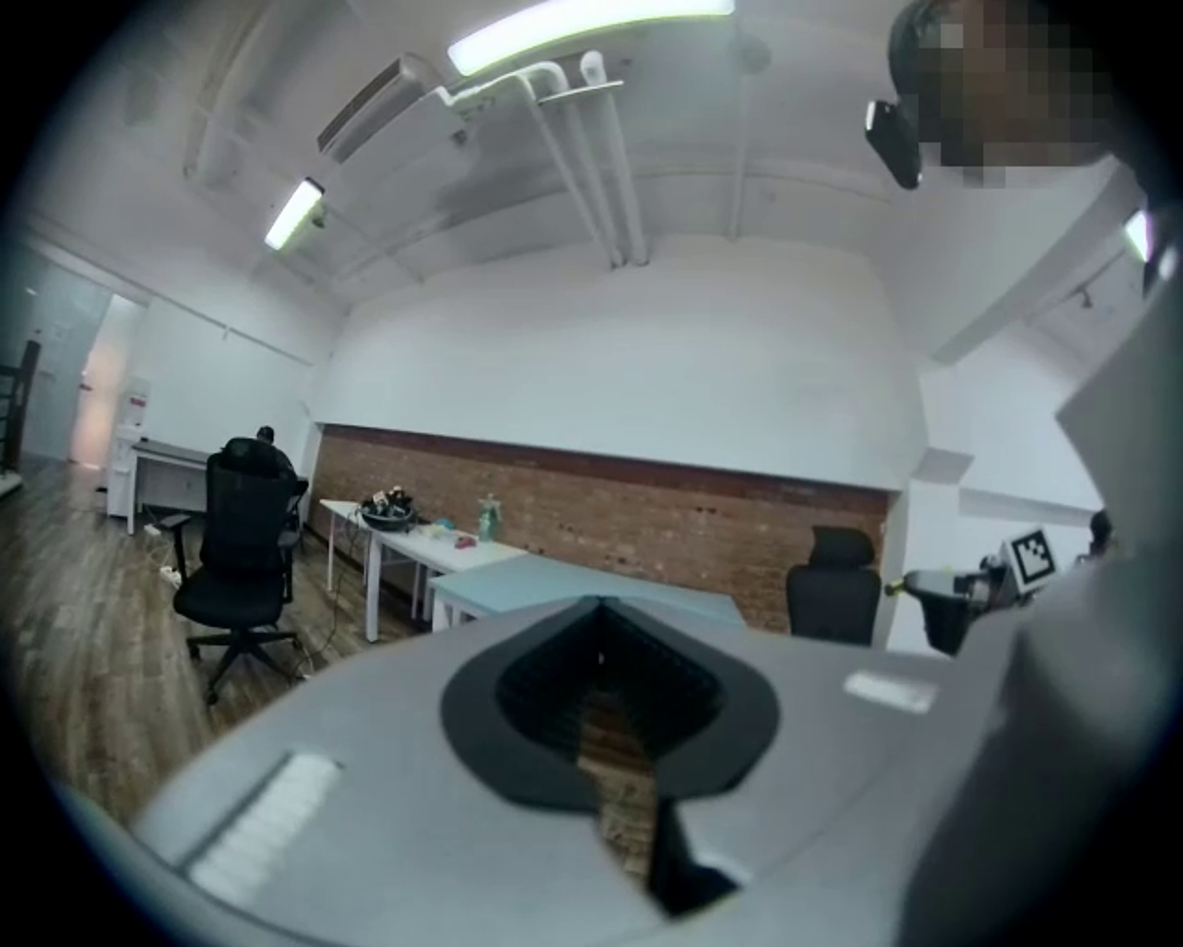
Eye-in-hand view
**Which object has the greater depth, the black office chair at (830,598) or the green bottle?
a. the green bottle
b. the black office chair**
a

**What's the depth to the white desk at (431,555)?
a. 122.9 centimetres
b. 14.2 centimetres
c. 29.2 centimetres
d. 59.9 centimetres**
a

